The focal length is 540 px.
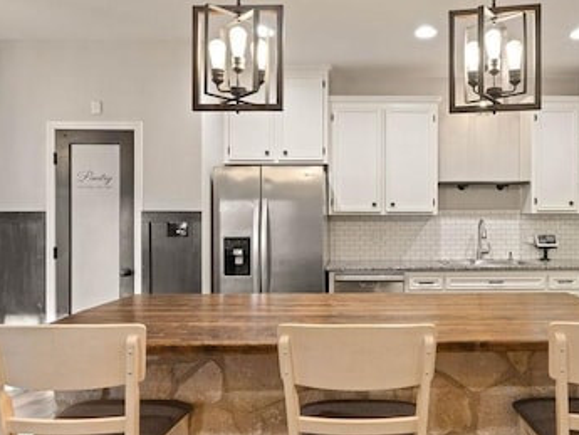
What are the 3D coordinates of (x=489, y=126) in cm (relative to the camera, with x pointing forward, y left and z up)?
(461, -179, 81)

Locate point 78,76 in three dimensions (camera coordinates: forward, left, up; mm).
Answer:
(4550, 1617, 1105)

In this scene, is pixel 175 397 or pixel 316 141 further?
pixel 316 141

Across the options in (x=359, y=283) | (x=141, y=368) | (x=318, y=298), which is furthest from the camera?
(x=359, y=283)

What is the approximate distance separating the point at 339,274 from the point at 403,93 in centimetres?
193

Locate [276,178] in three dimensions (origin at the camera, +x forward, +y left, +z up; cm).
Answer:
(430, 8, 30)

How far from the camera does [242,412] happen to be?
2.08 m

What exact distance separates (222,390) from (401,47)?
10.2 ft

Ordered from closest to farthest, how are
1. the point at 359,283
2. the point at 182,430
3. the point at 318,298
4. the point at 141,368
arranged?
the point at 141,368 → the point at 182,430 → the point at 318,298 → the point at 359,283

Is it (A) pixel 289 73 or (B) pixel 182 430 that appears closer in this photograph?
(B) pixel 182 430

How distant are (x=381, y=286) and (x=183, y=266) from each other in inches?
62.3

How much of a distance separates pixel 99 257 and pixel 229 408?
2726 mm

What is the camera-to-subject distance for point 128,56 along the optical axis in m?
4.49

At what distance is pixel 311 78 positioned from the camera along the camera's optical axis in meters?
4.59

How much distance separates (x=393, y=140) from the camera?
4.66m

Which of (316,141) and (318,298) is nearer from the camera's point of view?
(318,298)

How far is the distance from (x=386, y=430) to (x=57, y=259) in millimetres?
3665

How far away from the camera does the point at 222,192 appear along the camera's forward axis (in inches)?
169

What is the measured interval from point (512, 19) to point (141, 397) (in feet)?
6.59

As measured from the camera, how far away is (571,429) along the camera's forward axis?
1469mm

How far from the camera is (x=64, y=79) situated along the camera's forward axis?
4562 millimetres

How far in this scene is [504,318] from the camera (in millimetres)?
1965

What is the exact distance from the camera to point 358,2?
11.0ft
